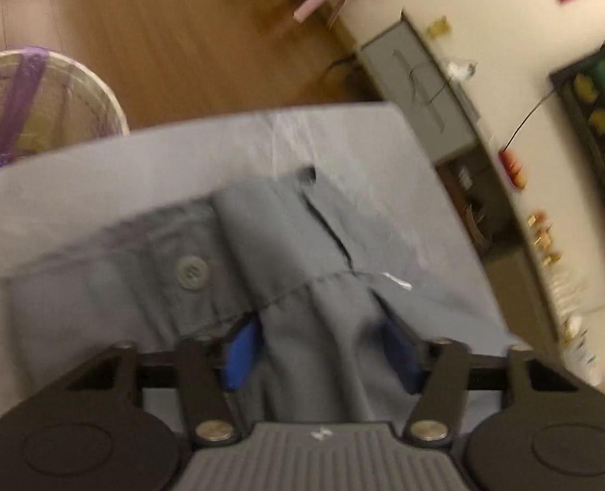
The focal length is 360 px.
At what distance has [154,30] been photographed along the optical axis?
834 mm

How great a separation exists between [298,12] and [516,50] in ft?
3.381

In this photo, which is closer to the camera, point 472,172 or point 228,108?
point 228,108

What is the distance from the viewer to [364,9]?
156.9cm

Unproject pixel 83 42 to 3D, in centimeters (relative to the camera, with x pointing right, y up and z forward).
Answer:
(-55.1, 49.4, 66.3)

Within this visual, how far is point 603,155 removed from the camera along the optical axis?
1152mm

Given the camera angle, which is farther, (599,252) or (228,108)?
(599,252)

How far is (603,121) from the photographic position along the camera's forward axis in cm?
109.2

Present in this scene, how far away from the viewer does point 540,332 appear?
1383mm

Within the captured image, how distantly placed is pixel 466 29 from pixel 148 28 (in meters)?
1.393

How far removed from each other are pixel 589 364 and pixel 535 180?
1151mm

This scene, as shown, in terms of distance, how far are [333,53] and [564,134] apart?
117.7cm

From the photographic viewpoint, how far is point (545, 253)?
1.539m

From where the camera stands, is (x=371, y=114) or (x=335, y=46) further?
(x=335, y=46)

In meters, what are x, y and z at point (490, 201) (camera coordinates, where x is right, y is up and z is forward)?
(0.917, 0.213, 1.583)

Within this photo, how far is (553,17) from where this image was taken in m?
1.091

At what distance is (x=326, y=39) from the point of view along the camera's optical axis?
61.45 inches
